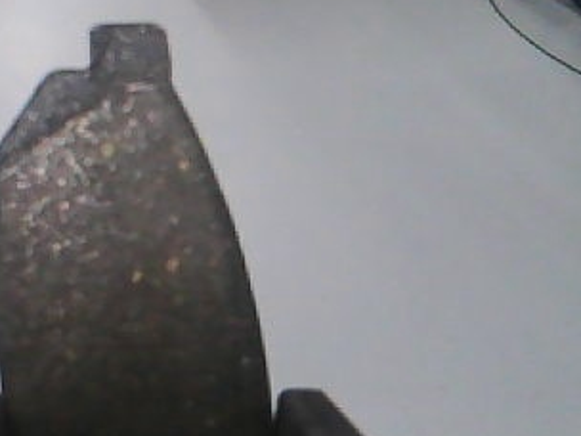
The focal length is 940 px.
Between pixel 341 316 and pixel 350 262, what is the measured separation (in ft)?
0.472

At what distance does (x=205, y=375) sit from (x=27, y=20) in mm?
2112

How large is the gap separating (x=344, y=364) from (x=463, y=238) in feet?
1.506

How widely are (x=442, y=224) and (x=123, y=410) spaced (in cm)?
180.8

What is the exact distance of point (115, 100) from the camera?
131mm

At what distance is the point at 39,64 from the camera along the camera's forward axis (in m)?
1.965

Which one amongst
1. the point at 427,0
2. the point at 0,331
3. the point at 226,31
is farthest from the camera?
the point at 427,0

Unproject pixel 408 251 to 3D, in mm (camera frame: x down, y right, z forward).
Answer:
(62, 214, 1808)

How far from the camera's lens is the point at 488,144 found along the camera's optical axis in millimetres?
2167

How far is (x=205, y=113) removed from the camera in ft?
6.449

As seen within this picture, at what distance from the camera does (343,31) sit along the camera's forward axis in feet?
7.924

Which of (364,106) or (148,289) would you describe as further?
(364,106)

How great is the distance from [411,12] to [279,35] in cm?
43.9

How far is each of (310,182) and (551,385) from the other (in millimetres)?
577

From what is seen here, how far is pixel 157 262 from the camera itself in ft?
0.402

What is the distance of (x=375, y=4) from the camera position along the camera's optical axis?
257.3 centimetres

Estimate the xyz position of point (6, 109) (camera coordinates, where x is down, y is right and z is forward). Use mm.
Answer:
(-216, -561, 1816)

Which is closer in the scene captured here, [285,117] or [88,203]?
[88,203]

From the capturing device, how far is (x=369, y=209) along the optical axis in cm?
187.9

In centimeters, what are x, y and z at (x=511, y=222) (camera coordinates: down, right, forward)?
(1.0, 42.9, 195.9)

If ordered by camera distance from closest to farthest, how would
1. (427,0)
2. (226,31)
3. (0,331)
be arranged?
(0,331)
(226,31)
(427,0)

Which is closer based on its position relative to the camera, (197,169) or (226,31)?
(197,169)

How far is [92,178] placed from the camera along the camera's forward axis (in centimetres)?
12.5
